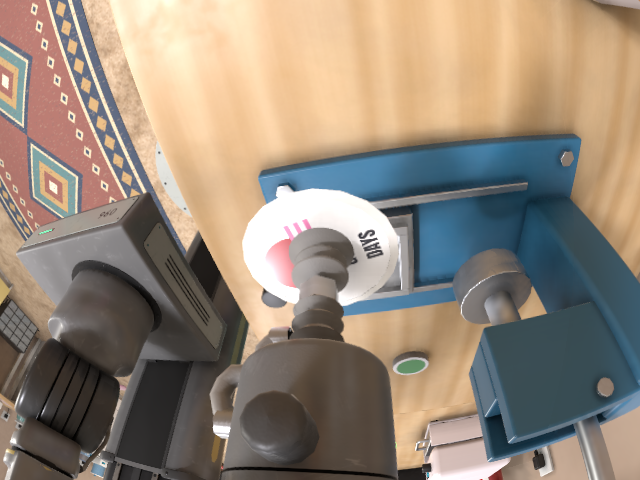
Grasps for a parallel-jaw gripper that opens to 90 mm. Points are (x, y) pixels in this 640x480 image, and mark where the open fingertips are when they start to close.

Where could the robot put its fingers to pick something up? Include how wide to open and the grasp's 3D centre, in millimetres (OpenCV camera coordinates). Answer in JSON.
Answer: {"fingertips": [[385, 365], [434, 356]], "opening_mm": 73, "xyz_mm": [128, 173, 426]}

